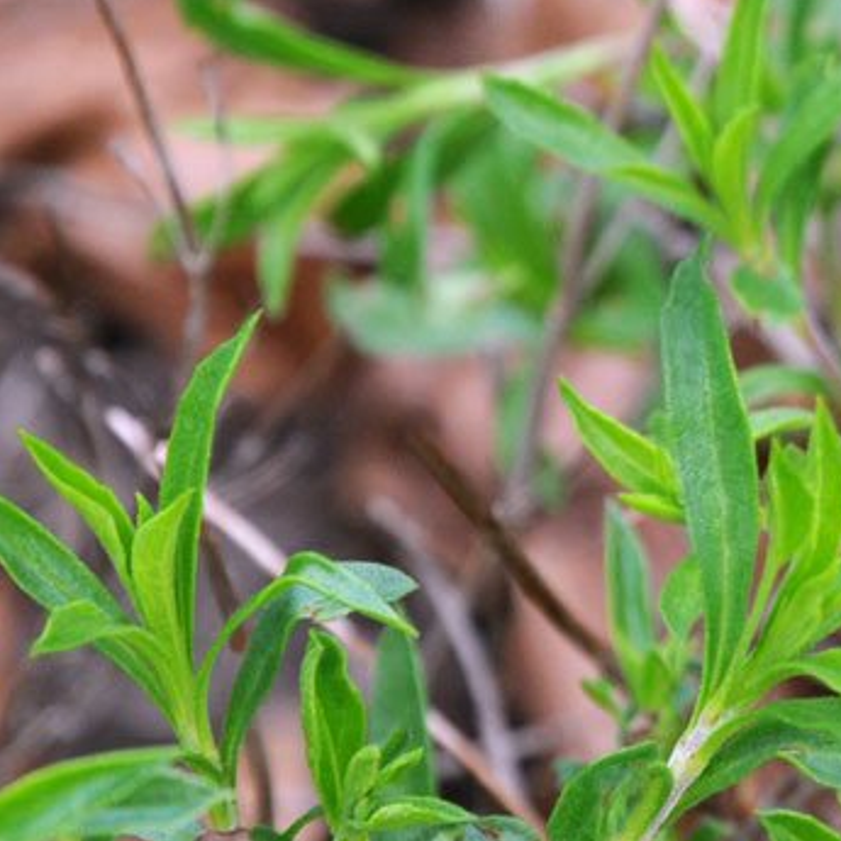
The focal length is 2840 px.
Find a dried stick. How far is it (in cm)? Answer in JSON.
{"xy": [344, 632], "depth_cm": 35.9}
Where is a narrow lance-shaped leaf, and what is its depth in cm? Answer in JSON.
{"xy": [710, 457], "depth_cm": 26.3}
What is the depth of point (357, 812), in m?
0.268
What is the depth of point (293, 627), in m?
0.271
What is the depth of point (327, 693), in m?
0.274
